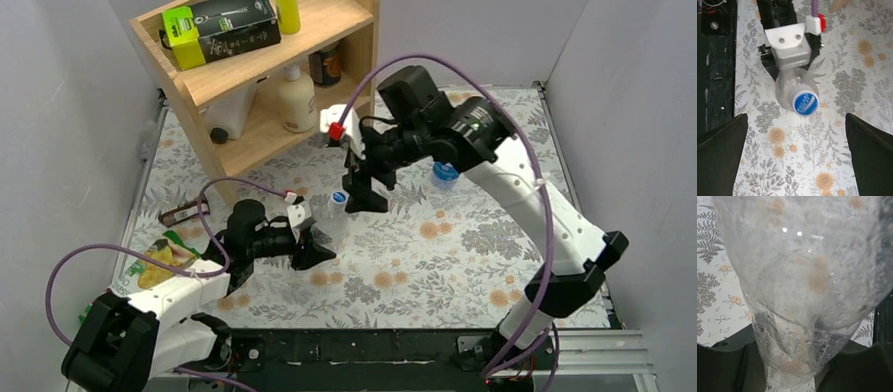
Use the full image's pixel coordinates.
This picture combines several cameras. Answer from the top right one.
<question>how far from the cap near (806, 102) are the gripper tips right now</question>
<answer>Around 4.1 centimeters.</answer>
